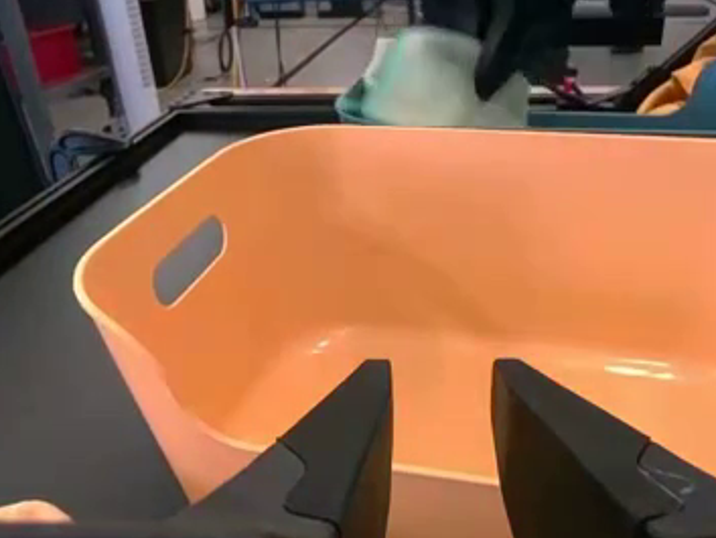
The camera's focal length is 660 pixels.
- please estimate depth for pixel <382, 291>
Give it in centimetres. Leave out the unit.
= 36.3
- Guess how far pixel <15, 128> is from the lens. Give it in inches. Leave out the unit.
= 68.1
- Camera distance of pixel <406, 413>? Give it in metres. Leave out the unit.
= 0.320
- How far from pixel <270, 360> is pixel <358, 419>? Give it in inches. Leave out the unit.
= 10.6
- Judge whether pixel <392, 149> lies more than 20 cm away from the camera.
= yes
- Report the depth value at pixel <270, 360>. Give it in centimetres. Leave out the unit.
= 34.5
